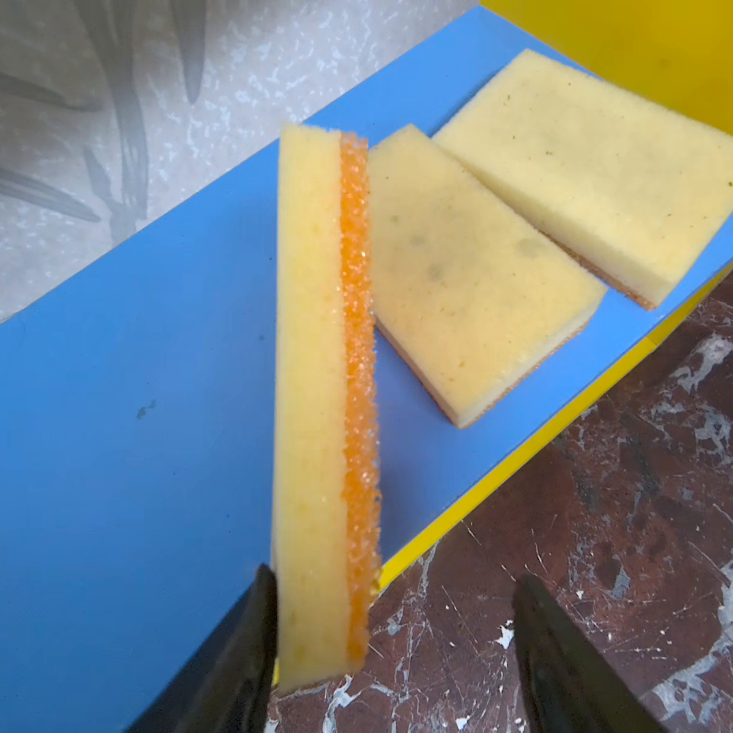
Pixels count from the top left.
Sliding the camera sideways to get the blue board at pixel column 41, row 505 out of the shot quickest, which way should it move, left or right? -> right
If an object at the centre and the blue board at pixel column 41, row 505 were listed from left to right, would the blue board at pixel column 41, row 505 be listed before or after the centre object? -> before
